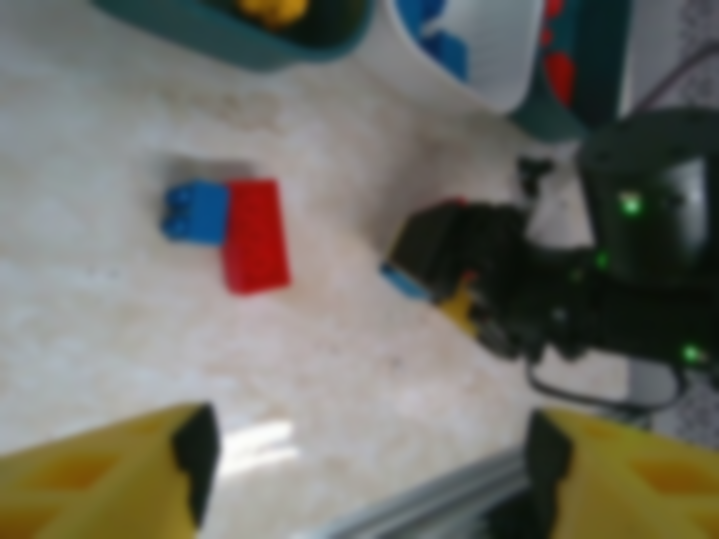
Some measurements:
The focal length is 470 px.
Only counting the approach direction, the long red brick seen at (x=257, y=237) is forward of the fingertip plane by 17.4 centimeters.
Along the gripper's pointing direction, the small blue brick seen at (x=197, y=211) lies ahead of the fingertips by 15.3 centimeters.
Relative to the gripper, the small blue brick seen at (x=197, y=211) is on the left.
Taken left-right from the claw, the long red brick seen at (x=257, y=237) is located 6.6 centimeters to the left.
